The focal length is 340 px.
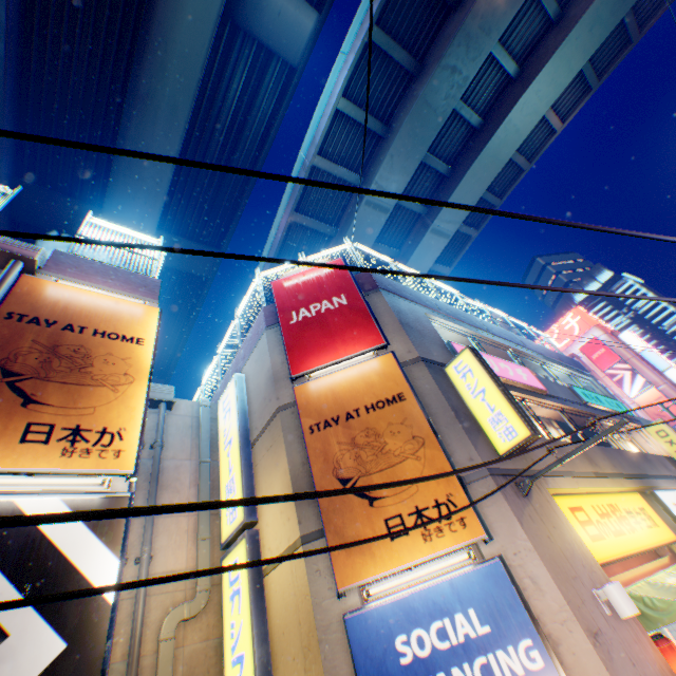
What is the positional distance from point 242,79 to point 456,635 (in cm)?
2246

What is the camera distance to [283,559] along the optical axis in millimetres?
2547

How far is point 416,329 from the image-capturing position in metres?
9.84

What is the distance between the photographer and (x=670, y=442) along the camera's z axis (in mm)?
15578

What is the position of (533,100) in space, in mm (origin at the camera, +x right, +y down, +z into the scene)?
(11050, -13374, 19062)

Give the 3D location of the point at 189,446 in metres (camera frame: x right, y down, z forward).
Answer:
(-4.51, 3.29, 10.27)

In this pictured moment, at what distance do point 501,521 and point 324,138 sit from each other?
65.9ft

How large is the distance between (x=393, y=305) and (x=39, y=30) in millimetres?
19288

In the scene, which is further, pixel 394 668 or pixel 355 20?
pixel 355 20

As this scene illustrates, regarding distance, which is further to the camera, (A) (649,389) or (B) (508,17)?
(A) (649,389)

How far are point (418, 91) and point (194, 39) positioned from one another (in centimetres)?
1081

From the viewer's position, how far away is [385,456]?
22.4ft

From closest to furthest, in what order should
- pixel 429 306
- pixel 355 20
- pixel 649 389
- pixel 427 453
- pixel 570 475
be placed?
pixel 427 453 → pixel 570 475 → pixel 429 306 → pixel 355 20 → pixel 649 389

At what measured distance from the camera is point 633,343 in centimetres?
4566

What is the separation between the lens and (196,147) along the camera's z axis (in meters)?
18.8

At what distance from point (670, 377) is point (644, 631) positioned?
51283 millimetres

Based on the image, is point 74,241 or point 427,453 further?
point 427,453

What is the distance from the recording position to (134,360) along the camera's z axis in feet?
22.9

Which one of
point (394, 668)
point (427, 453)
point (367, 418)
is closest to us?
point (394, 668)

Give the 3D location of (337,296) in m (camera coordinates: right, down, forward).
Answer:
(-0.02, -1.29, 10.43)

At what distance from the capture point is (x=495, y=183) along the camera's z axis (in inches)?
947

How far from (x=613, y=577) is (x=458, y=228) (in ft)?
75.5

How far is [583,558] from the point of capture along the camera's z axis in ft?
20.0
